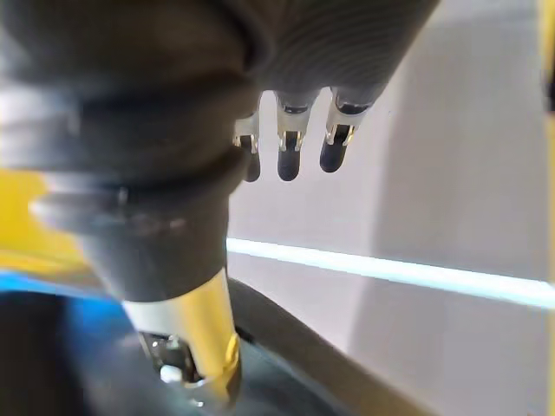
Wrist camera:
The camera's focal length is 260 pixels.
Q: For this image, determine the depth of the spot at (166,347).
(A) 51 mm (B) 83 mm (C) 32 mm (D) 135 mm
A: (B)
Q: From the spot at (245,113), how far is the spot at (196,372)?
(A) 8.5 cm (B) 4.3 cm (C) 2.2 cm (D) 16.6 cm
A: (A)
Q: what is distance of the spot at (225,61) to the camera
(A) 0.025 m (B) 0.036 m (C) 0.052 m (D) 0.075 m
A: (C)
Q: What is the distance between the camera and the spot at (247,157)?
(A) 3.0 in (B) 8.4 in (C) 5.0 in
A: (A)
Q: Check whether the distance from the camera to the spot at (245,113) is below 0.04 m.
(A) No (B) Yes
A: (A)
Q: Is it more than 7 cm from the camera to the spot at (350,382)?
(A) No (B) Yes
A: (B)
